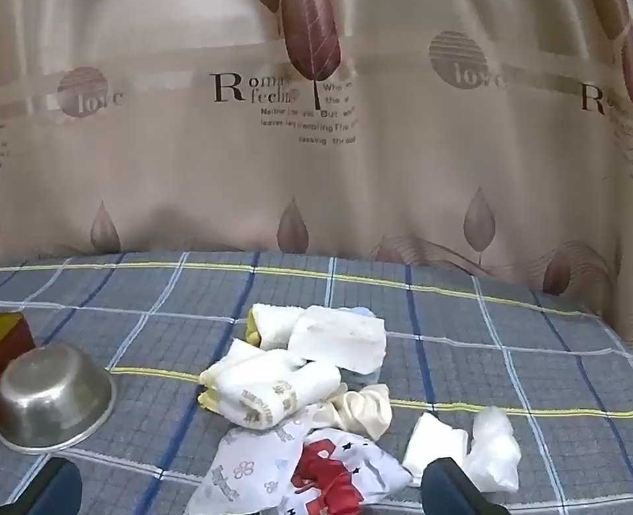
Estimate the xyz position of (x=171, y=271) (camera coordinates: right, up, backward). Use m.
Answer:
(-0.196, -0.015, -0.529)

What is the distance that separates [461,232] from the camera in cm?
55.7

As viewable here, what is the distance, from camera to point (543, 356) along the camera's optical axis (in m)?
0.415

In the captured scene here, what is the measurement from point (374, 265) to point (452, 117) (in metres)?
0.231

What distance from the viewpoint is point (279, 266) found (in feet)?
1.776

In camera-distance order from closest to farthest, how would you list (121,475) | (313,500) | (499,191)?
(313,500), (121,475), (499,191)

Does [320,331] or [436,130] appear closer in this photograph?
[320,331]

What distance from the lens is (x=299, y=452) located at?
216 mm

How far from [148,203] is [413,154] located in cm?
37.1

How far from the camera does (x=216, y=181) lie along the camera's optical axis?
538 mm

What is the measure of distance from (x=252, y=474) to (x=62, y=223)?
539 mm

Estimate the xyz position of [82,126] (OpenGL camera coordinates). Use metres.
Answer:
(-0.321, 0.206, -0.493)

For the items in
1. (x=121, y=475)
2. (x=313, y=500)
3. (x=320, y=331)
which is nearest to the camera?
(x=313, y=500)

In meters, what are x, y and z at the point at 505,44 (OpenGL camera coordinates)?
(0.257, 0.294, -0.445)

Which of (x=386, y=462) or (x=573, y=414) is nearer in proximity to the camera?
(x=386, y=462)

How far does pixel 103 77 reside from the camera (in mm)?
470

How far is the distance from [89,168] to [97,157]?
0.073 feet

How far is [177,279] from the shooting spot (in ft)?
1.689

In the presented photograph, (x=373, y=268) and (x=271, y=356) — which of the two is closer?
(x=271, y=356)

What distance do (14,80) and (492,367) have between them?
0.737m

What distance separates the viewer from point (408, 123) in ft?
1.640

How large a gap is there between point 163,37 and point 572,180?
0.591 m

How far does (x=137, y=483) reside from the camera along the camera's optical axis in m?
0.228
